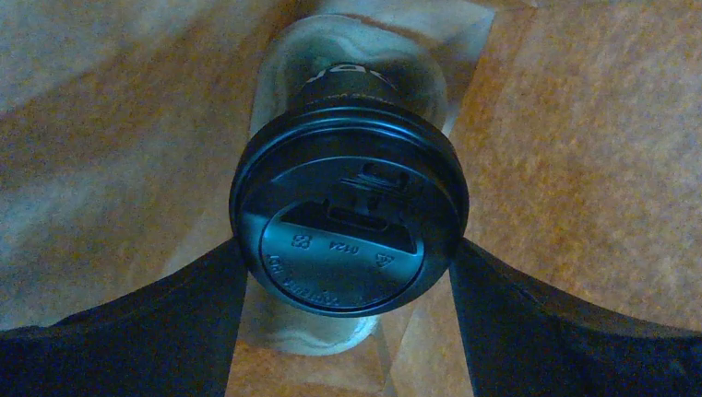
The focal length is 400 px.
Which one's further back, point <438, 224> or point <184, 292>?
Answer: point <438, 224>
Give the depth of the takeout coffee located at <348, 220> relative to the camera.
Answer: ~12.2 cm
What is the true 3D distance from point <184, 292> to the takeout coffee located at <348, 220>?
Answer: ~5.1 cm
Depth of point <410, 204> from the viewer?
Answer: ~11.8 cm
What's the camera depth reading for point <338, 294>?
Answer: ~13.6 cm
